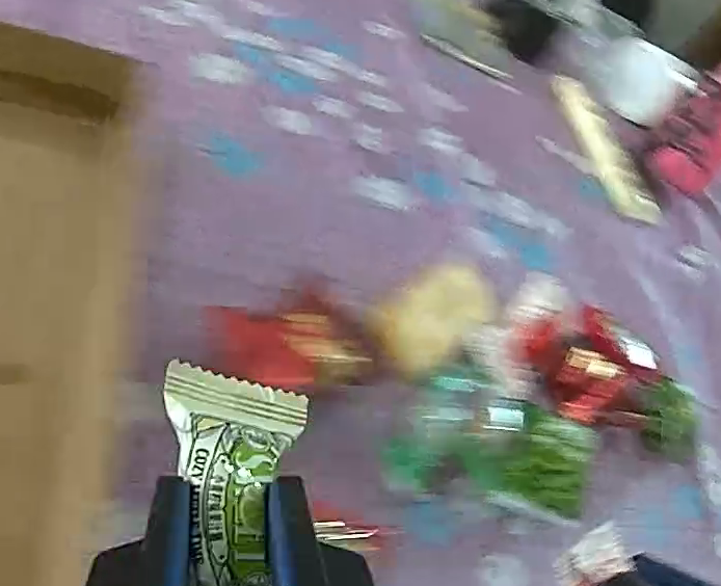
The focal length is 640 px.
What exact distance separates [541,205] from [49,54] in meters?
0.31

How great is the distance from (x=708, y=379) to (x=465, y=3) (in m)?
0.38

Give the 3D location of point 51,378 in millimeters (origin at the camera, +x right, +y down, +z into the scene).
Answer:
(-102, 28, 193)

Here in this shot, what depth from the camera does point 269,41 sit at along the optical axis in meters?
0.37

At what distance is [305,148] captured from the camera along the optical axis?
32.6 centimetres

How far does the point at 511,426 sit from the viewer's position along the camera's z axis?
0.26 metres

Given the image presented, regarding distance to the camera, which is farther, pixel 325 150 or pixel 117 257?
pixel 325 150

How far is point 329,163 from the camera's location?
328 millimetres

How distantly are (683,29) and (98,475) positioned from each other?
1972mm

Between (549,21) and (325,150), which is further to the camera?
(549,21)

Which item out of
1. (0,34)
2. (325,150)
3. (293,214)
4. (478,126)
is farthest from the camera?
(478,126)

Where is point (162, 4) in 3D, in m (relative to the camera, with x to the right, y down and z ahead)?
(-0.110, -0.174, 0.341)

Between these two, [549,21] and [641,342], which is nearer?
[641,342]

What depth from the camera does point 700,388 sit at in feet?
1.35

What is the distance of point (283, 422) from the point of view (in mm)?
133

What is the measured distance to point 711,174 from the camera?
1.826ft

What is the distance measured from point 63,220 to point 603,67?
0.55m

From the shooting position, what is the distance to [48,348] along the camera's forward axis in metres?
0.20

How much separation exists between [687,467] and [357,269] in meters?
0.25

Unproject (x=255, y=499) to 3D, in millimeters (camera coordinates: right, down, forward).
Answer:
(-18, 37, 111)

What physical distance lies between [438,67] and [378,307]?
9.70 inches

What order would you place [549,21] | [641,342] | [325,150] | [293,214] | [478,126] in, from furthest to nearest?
[549,21], [478,126], [641,342], [325,150], [293,214]

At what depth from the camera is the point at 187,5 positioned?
13.90 inches
